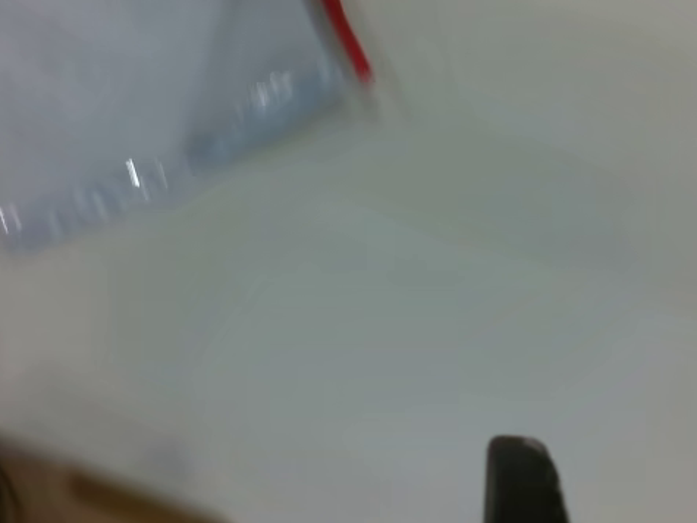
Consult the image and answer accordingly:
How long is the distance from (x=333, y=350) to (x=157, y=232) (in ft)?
0.407

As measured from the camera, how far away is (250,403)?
1.535 feet

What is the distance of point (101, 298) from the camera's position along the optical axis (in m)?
0.499

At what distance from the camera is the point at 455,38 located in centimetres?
52.7

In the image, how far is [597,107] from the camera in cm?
50.1

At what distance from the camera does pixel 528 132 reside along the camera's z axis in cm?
50.1

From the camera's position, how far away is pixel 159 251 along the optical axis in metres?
0.504

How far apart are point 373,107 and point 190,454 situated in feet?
0.718

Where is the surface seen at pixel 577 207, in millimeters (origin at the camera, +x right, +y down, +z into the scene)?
(124, -29, 483)

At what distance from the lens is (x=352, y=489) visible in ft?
1.465

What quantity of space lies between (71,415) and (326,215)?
17.3 cm

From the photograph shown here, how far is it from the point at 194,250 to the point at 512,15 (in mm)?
232

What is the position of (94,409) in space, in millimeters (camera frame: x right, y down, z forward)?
(-135, 78, 478)

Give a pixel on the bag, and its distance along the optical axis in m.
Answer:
(131, 55), 0.550 m

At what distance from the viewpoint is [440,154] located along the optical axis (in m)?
0.503
